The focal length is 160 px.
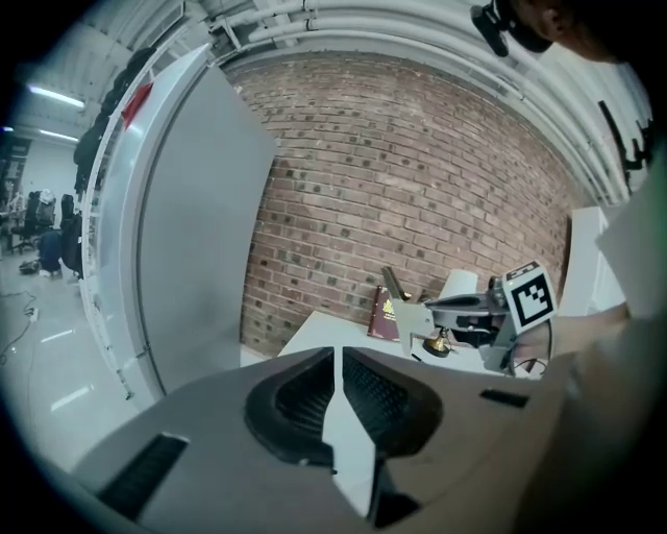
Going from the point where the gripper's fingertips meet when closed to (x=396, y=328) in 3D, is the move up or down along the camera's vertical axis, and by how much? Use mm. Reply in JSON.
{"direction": "down", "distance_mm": 205}

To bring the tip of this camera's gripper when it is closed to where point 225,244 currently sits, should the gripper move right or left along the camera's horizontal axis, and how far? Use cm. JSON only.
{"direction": "left", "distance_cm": 42.7}

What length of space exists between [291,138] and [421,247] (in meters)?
0.87

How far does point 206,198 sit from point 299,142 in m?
0.57

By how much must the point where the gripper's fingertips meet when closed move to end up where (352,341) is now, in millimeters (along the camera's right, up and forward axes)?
(64, -238, 464)

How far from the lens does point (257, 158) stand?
53.7 centimetres

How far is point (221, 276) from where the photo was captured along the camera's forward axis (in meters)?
0.55

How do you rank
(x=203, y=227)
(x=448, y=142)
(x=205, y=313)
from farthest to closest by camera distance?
(x=448, y=142), (x=205, y=313), (x=203, y=227)

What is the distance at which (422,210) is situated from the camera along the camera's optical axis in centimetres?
64.9

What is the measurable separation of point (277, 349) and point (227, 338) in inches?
11.36

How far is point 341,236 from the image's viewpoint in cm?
70.9

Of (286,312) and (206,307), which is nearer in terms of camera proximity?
(206,307)

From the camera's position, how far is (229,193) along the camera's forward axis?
0.47 m

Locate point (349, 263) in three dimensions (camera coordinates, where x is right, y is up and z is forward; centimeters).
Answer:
(7.0, 1.6, 71.7)

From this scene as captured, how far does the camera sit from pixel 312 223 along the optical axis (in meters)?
0.72

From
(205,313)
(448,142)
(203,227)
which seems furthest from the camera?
(448,142)

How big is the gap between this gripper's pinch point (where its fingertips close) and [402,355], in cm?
57.6

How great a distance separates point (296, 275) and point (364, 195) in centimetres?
49.7

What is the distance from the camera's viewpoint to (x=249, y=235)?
0.67 meters

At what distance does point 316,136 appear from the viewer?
2.185ft

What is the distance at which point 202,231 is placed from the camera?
410 millimetres

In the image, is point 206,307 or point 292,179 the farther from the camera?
point 292,179

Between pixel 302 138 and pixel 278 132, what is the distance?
6.24 inches

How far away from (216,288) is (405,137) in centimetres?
110.7

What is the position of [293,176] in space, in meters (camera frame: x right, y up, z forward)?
(-0.203, 0.447, 0.704)

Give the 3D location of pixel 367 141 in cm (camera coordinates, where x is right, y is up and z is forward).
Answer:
(16.2, 61.6, 64.1)

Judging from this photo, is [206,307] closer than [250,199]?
Yes
